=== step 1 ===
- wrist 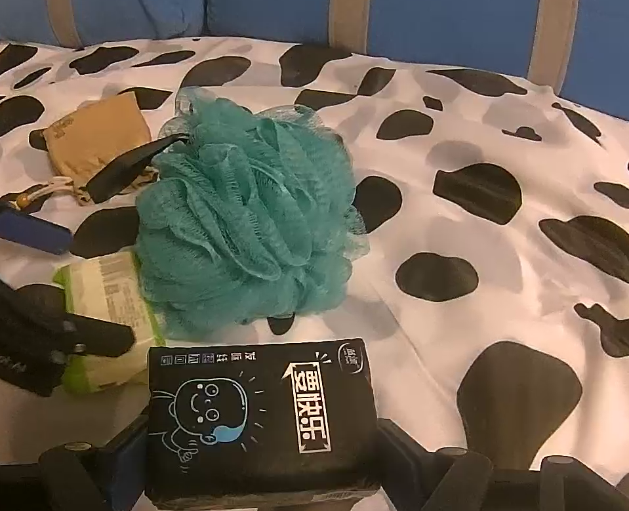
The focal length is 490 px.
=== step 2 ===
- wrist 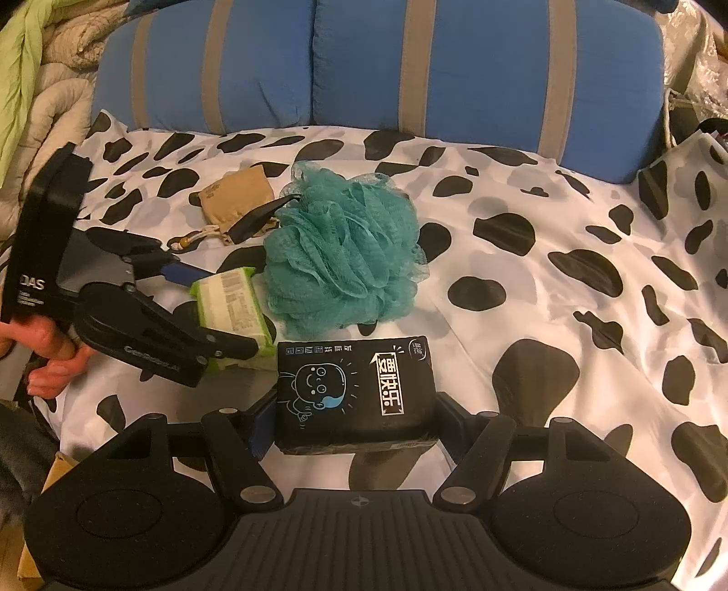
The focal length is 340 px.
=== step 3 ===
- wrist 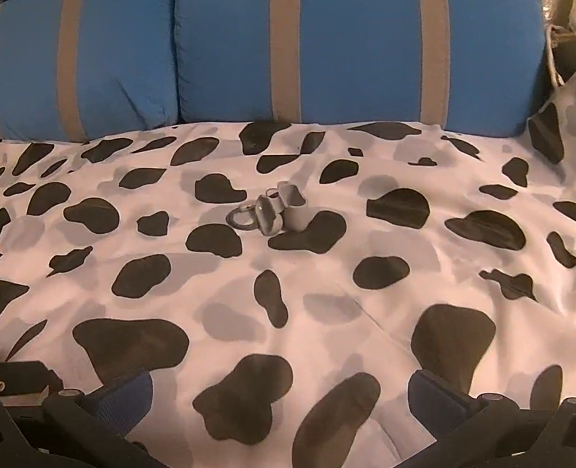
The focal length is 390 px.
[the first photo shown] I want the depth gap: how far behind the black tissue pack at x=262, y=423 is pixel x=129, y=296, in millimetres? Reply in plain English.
Just about 143 millimeters.

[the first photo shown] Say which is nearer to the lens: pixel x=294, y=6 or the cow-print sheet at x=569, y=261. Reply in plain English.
The cow-print sheet at x=569, y=261 is closest.

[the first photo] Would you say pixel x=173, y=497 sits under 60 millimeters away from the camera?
no

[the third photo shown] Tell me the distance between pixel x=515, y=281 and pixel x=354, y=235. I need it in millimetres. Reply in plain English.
~160 millimeters

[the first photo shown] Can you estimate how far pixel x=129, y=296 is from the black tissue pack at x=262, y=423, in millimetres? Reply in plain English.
Best guess: 171 millimeters.

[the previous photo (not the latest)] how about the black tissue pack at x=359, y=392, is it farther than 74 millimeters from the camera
yes

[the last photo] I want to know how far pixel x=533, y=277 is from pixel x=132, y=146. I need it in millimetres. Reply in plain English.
It's about 580 millimeters.

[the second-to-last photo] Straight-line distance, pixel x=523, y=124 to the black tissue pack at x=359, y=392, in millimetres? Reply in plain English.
~480 millimeters

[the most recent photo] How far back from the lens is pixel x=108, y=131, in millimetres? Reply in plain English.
Around 630 millimeters.

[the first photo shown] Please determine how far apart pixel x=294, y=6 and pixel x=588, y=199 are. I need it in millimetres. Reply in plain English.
About 372 millimeters apart.

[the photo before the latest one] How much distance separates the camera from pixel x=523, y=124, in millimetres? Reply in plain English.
Pixel x=523, y=124 sits about 401 millimeters away.

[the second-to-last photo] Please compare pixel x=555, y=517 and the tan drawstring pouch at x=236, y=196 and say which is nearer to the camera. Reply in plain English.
Pixel x=555, y=517 is the nearer one.

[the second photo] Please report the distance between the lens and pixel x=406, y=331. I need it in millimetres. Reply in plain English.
Looks like 267 millimeters.

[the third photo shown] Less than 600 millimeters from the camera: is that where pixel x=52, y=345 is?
yes

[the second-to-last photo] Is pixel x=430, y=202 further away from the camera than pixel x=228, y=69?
no

